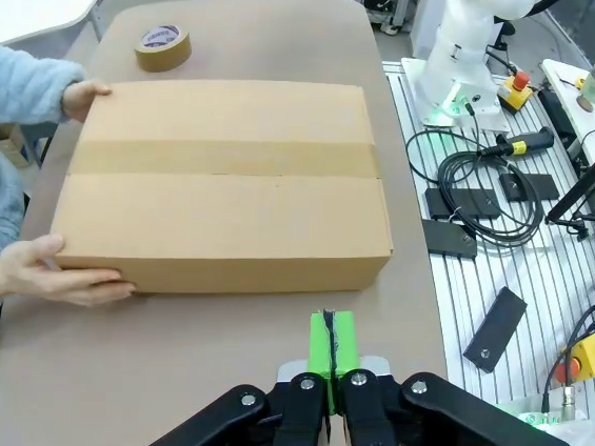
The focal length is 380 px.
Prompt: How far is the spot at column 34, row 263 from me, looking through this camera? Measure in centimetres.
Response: Approximately 32.9 centimetres

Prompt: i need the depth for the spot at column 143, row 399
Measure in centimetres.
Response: Approximately 38.1 centimetres

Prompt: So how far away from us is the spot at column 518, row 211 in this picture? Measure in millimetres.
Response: Approximately 699 millimetres

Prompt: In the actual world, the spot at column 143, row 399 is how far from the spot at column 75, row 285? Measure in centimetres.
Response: Approximately 15.1 centimetres

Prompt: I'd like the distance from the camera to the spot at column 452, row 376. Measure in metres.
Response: Approximately 0.548 metres

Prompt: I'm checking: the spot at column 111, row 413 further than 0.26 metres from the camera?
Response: Yep

